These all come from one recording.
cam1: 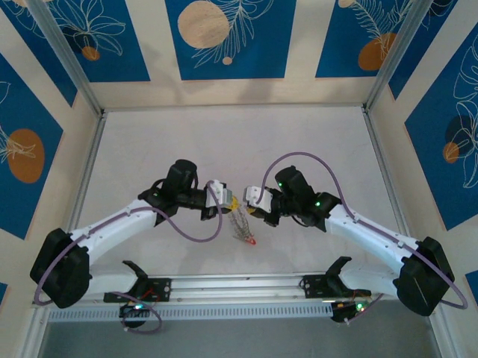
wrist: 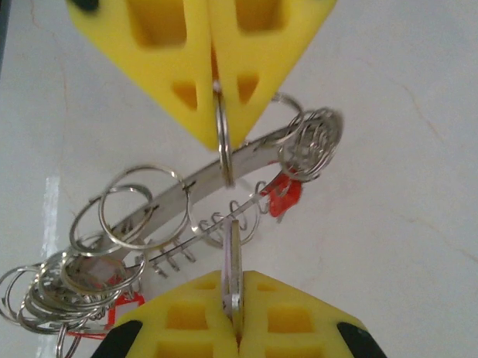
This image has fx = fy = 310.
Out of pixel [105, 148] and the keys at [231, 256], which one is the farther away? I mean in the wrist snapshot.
Pixel [105, 148].
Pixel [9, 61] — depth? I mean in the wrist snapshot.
Roughly 274 millimetres.
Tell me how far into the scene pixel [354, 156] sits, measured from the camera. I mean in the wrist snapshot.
Roughly 293 millimetres.
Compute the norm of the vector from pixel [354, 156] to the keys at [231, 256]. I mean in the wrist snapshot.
Roughly 254 millimetres.
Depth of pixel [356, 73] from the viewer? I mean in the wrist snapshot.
Roughly 338 millimetres.
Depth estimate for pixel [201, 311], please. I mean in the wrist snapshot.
Roughly 71 millimetres.
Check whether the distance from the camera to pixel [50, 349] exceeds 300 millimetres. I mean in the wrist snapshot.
No.
